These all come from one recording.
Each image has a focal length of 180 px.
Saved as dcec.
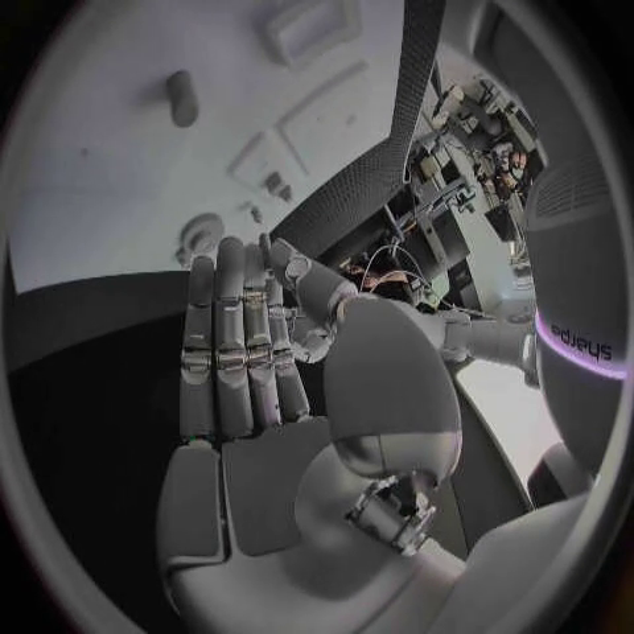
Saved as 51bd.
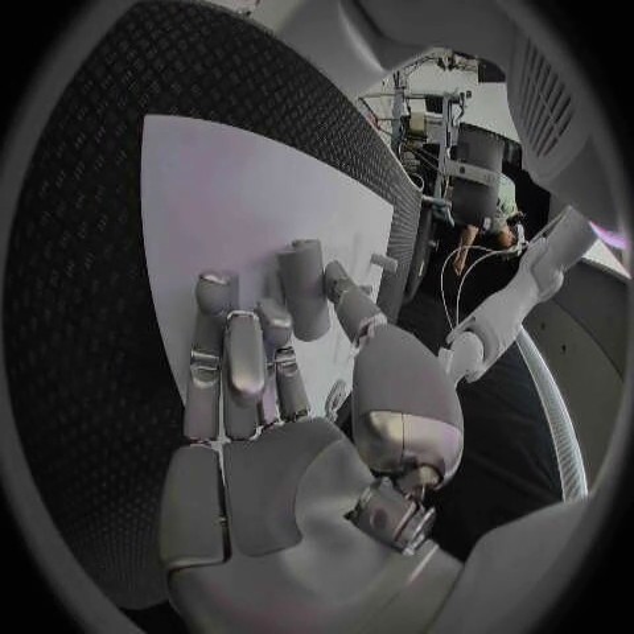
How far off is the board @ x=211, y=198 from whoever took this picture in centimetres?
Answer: About 8.7 centimetres.
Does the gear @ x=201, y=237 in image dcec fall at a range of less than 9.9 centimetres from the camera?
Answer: No.
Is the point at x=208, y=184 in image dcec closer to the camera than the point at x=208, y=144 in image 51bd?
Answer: No.
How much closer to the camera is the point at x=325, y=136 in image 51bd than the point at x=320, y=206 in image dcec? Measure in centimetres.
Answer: 23.8 centimetres.
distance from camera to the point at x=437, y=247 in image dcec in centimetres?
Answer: About 102.3 centimetres.
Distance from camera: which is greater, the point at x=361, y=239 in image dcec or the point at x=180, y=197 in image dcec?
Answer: The point at x=361, y=239 in image dcec.
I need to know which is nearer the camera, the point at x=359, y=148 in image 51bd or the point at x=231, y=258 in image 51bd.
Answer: The point at x=231, y=258 in image 51bd.
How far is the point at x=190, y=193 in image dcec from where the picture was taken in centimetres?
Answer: About 14.6 centimetres.
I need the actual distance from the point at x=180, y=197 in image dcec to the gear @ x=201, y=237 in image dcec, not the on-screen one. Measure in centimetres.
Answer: About 6.2 centimetres.
